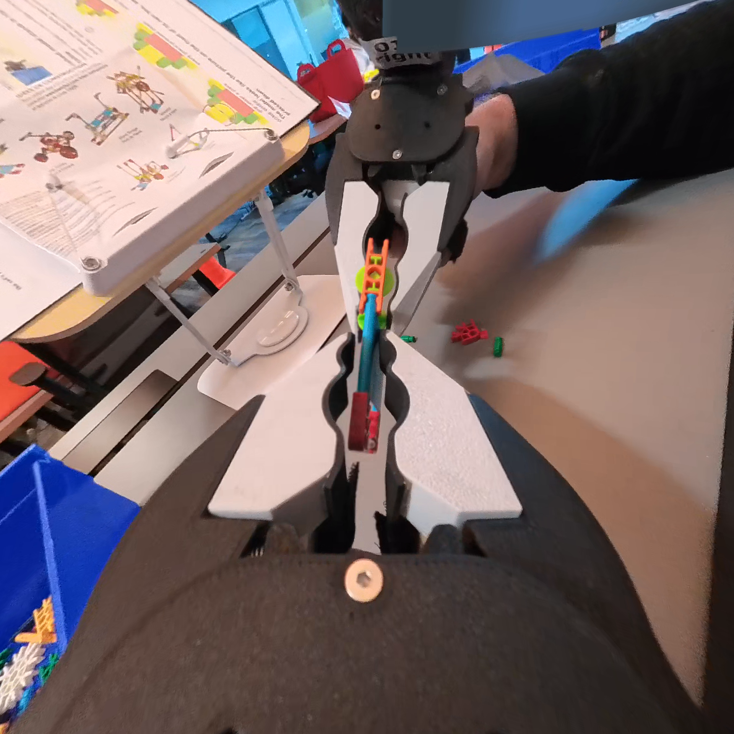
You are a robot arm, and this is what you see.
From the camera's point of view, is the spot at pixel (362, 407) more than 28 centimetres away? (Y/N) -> N
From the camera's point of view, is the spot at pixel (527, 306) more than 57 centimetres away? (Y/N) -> N
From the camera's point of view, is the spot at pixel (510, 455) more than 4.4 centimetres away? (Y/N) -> Y
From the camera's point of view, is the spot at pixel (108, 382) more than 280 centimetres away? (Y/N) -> N
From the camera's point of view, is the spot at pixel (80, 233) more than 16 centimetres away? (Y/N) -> Y
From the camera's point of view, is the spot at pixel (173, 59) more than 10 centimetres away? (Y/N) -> Y
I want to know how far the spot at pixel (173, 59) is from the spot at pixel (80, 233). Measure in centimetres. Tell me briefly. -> Somewhere around 21.9 centimetres.
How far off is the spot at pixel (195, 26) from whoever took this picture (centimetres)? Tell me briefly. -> Around 31.7 centimetres.
